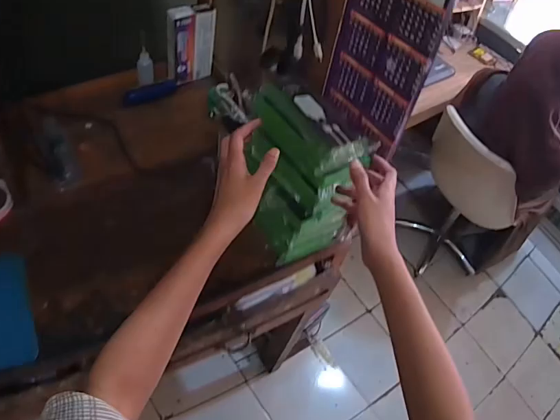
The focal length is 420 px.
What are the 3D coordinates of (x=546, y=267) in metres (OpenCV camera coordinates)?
(1.322, 0.333, 1.783)

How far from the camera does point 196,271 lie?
0.417 metres

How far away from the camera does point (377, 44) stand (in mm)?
493

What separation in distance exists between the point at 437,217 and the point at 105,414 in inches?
66.77

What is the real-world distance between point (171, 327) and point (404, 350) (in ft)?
0.762

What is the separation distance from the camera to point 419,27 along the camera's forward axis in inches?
16.98

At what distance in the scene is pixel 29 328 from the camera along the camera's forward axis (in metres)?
0.506

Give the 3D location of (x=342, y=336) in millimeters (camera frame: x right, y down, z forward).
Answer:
(220, 440, 1406)

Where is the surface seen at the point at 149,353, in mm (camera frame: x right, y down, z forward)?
(-116, 136, 360)

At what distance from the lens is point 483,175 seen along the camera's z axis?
1144 mm

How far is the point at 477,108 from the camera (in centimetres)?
111.4

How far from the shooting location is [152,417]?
1.109 meters

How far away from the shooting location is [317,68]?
605 millimetres

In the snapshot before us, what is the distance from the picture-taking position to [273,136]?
586 millimetres
